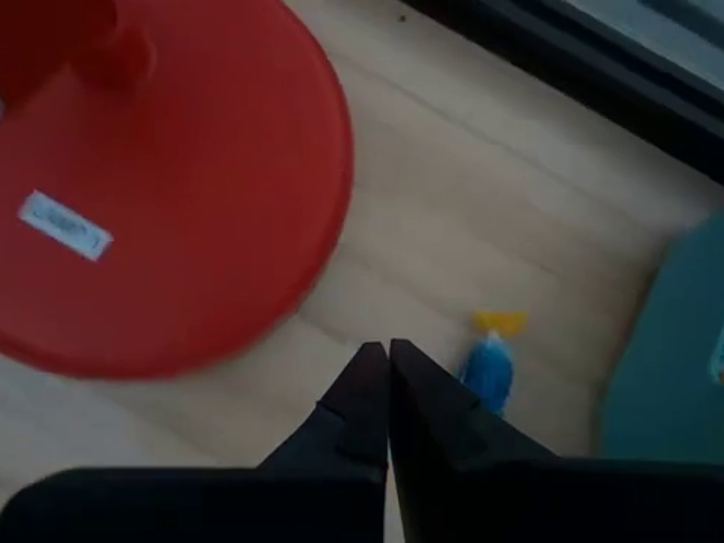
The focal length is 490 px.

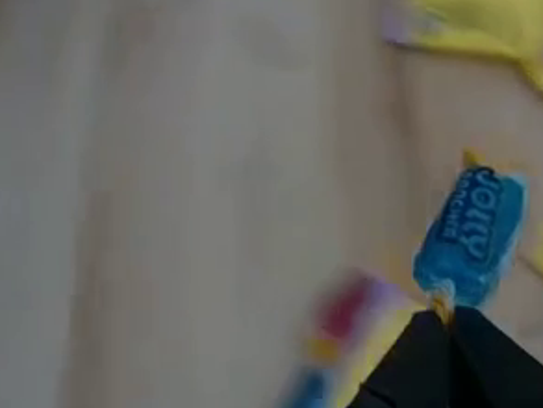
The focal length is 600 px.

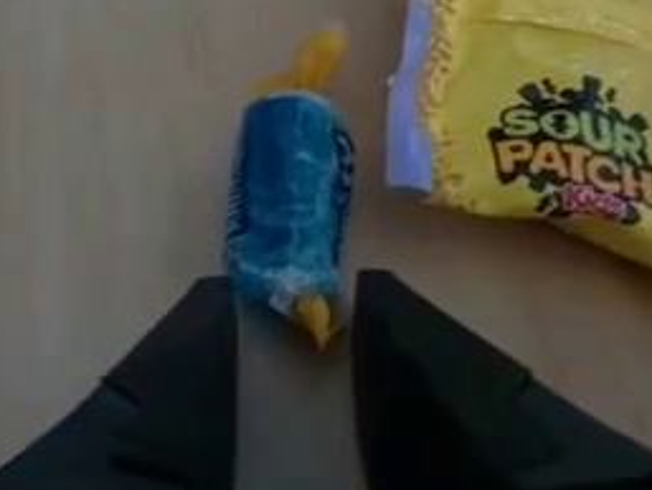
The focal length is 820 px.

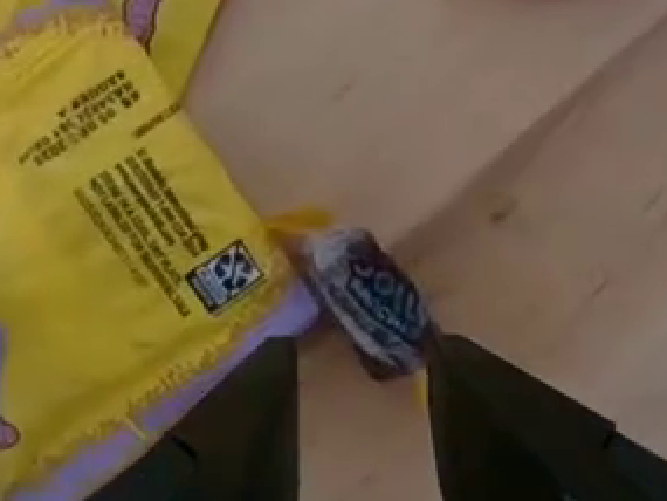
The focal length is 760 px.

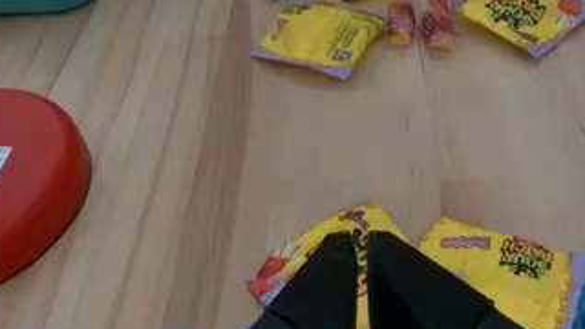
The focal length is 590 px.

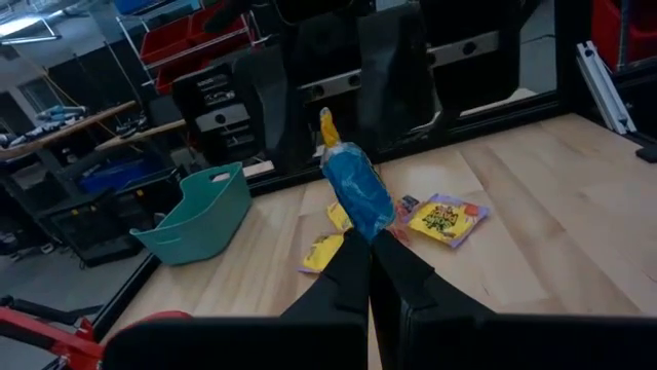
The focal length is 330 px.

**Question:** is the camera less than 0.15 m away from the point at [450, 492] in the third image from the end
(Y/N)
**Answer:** Y

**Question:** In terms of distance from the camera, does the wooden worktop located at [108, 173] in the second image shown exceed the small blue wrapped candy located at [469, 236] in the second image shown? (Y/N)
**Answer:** Y

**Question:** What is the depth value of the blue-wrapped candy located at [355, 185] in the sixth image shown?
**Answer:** The depth is 0.103 m.

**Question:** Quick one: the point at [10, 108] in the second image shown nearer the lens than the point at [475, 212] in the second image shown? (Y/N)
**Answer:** N

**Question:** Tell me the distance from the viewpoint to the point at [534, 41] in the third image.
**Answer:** Approximately 0.126 m.

